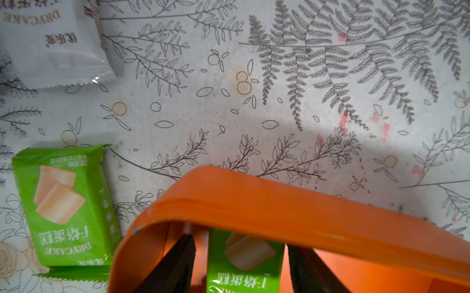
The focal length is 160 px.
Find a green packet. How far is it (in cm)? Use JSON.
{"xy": [59, 176], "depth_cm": 9.2}
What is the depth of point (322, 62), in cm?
10.0
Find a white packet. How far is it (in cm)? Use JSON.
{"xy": [49, 31], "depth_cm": 8.6}
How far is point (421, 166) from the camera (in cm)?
10.7
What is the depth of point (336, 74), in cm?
10.1
